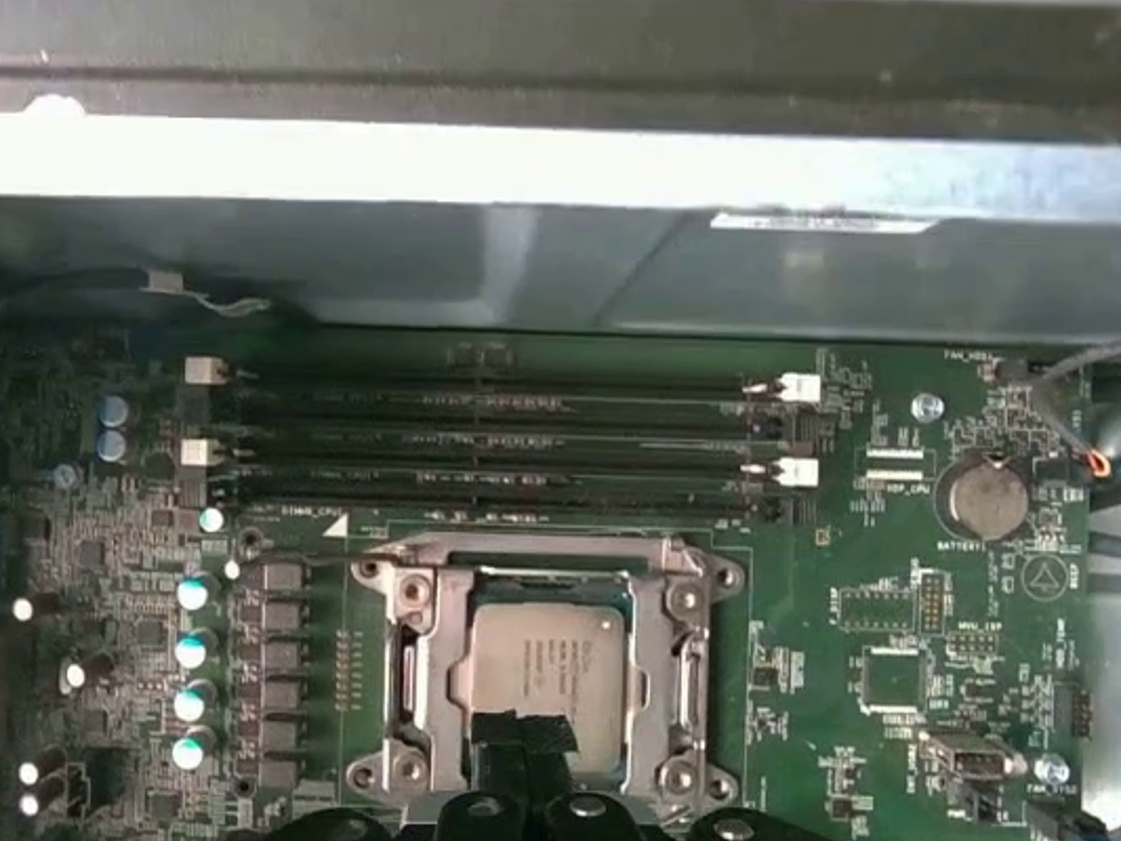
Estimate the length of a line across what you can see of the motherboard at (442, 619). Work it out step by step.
Physical size ≈ 28.8 cm
Endpoints: (11, 620), (1084, 618)
Size in pixels = √((1084 − 11)² + (620 − 618)²) = 1073 px
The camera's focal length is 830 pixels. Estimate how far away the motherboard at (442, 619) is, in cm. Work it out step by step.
Depth = focal length × physical size / size in pixels = 830 × 28.8 / 1073 = 22.3 cm
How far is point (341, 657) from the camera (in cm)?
22.4
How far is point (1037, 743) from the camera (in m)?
0.22
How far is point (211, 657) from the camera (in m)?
0.22
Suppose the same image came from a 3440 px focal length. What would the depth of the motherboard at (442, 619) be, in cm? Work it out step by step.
Depth = focal length × physical size / size in pixels = 3440 × 28.8 / 1073 = 92.3 cm
